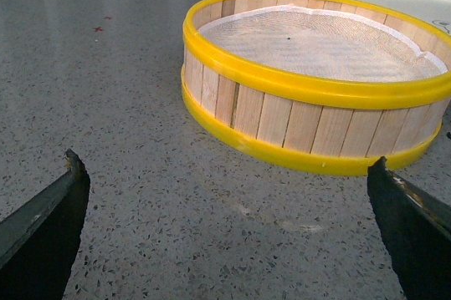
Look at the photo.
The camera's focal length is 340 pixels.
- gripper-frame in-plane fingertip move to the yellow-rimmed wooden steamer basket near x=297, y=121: right 53 millimetres, down 40 millimetres
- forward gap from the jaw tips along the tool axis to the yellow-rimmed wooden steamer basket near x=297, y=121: 93 millimetres
